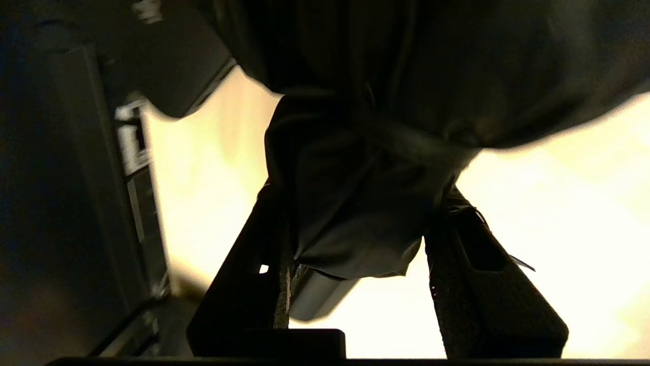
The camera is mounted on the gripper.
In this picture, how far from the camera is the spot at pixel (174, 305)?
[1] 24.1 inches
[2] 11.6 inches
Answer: [2]
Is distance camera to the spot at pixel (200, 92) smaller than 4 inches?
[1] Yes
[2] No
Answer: [2]
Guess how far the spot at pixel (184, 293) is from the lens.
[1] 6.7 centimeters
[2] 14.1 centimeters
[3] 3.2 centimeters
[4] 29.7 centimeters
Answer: [4]
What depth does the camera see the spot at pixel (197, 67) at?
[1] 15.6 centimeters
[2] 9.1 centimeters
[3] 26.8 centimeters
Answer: [1]
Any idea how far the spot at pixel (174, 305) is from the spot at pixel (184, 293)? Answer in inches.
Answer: 0.5 inches
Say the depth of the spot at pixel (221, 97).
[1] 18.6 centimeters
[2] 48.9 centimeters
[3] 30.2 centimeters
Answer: [1]
